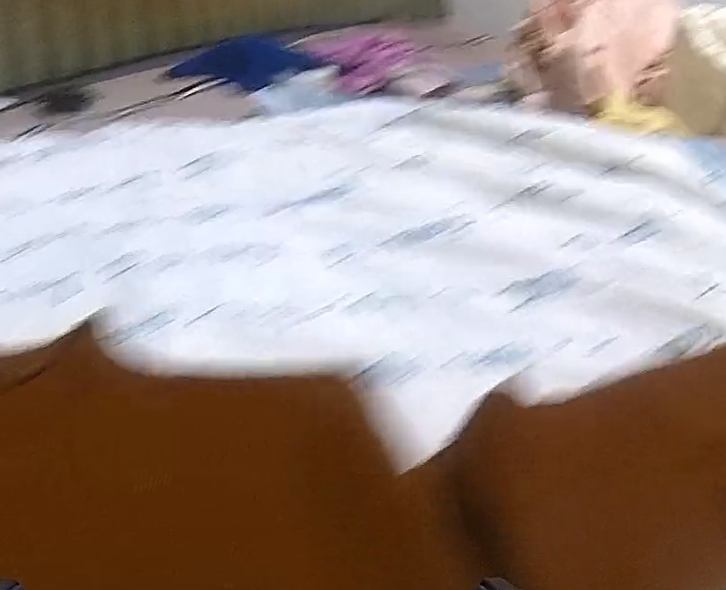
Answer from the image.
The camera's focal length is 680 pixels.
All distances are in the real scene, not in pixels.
Q1. What is the direct line distance between the spot at pixel (326, 158) and the spot at pixel (701, 187)?
A1. 0.312 m

Q2. how far apart the spot at pixel (376, 376) and the spot at pixel (663, 24)
A2. 0.856 m

Q3. What's the range from the camera to the spot at pixel (406, 346)?
A3. 0.325 m

Q4. Say the depth of the spot at pixel (376, 376).
A4. 0.302 m

Q5. Please tell me whether the spot at pixel (663, 24) or the spot at pixel (557, 388) is farther from the camera.
A5. the spot at pixel (663, 24)

